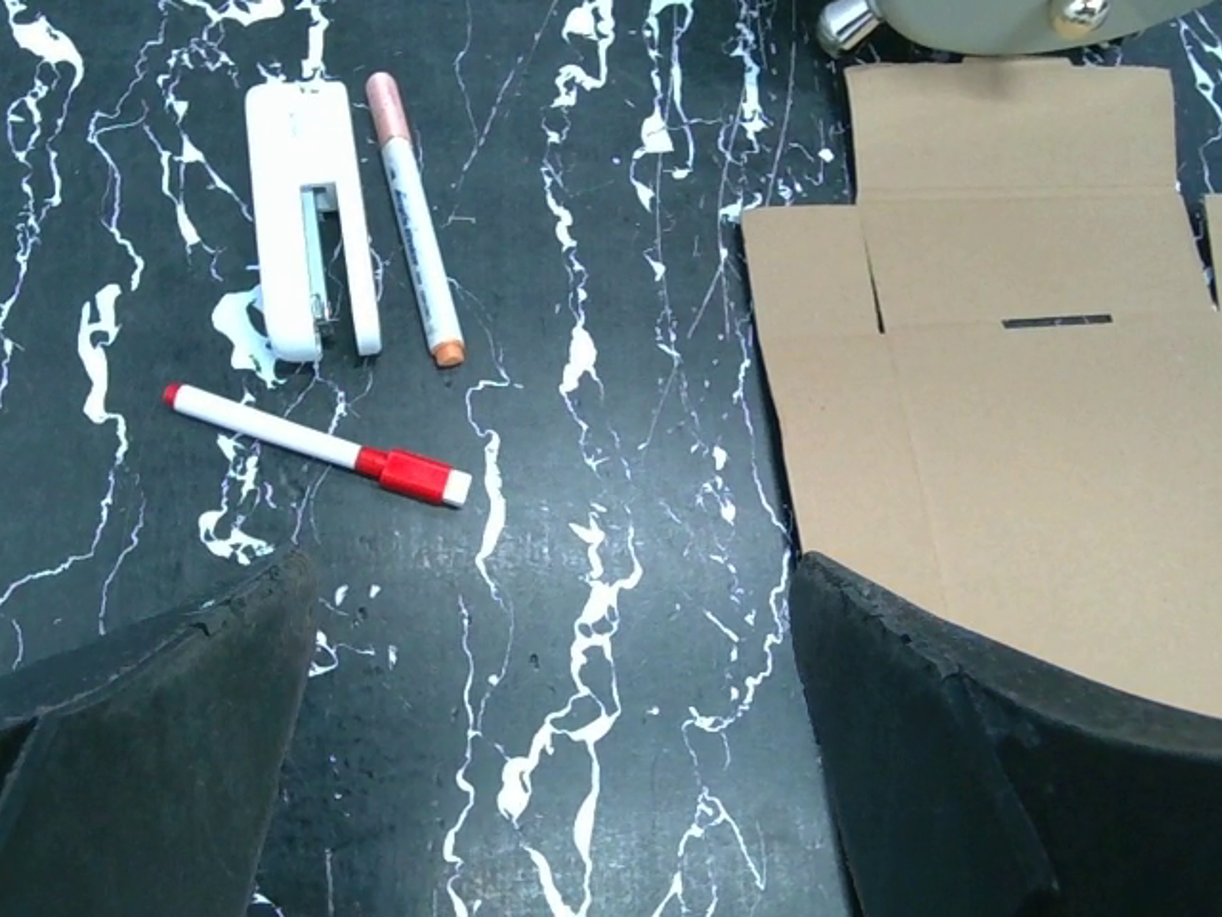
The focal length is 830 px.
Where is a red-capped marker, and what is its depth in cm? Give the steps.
Pixel: (407, 472)
Endpoints: (164, 397), (467, 492)
Apparent size = sqrt((467 - 164)^2 + (492 - 397)^2) = 318 px
Real size: about 11.3 cm
Depth = focal length * real size / apparent size = 830 * 11.3 / 318 = 29.5 cm
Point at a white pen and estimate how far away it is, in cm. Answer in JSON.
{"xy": [440, 325], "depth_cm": 31.1}
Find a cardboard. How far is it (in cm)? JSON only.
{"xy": [1087, 447], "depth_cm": 36.2}
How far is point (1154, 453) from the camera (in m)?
0.369
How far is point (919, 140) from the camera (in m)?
0.378
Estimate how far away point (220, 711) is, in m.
0.107
